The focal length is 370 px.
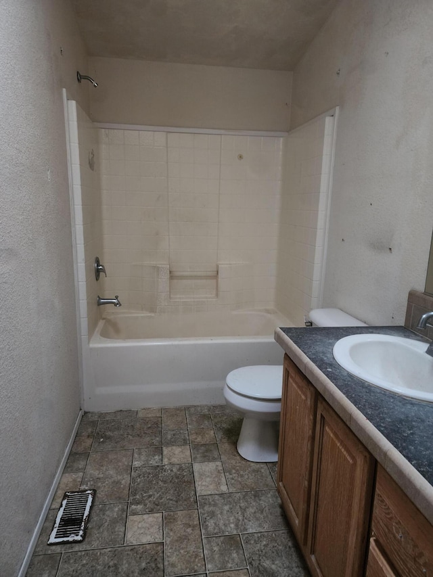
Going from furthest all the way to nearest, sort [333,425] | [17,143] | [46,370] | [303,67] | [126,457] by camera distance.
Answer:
[303,67]
[126,457]
[46,370]
[17,143]
[333,425]

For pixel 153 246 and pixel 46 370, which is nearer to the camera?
pixel 46 370

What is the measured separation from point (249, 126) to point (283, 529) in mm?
2914

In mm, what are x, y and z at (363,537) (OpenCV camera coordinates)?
(371, 627, 938)

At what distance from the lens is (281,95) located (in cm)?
316

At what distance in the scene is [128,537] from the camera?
1.56 m

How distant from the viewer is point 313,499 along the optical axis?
127 centimetres

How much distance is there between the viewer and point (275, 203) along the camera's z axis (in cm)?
338

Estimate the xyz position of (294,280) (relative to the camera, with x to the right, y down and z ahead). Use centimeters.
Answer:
(63, -6, 298)

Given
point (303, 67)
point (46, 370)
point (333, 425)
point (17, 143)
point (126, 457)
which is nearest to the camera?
point (333, 425)

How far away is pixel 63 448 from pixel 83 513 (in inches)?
15.8

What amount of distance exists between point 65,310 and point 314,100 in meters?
2.20

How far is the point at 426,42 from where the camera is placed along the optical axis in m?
1.52

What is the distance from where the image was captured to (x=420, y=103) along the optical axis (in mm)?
1561

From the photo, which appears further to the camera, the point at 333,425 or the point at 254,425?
the point at 254,425

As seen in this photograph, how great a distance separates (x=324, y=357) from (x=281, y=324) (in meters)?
1.79

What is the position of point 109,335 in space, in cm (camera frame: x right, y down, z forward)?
(-85, 37, 298)

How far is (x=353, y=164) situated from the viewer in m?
2.12

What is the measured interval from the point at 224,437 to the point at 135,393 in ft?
2.28

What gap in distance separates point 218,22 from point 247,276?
6.37ft

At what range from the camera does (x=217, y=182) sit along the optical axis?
3283 millimetres

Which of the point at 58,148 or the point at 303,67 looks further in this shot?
the point at 303,67

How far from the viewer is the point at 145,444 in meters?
2.17
